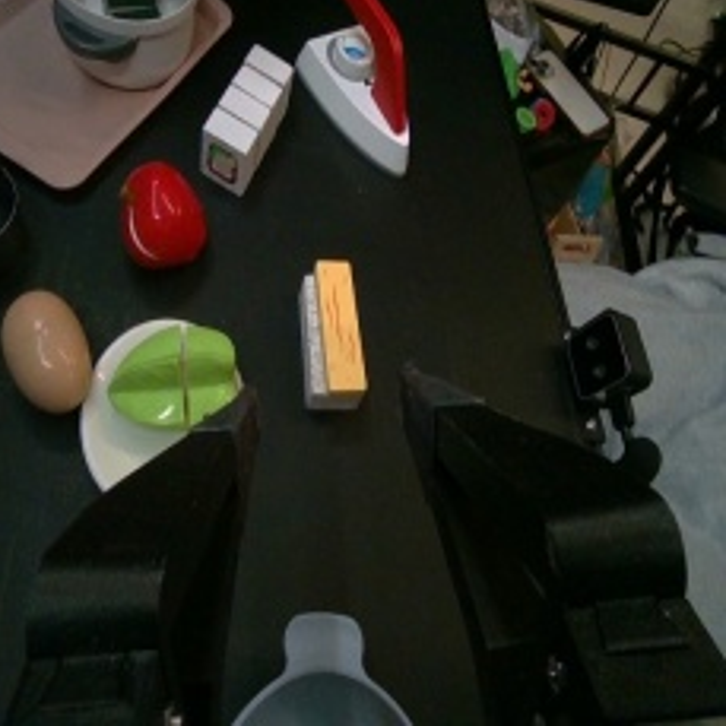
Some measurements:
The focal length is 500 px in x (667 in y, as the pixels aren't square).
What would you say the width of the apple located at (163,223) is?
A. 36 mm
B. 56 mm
B

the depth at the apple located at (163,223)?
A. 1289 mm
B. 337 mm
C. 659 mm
B

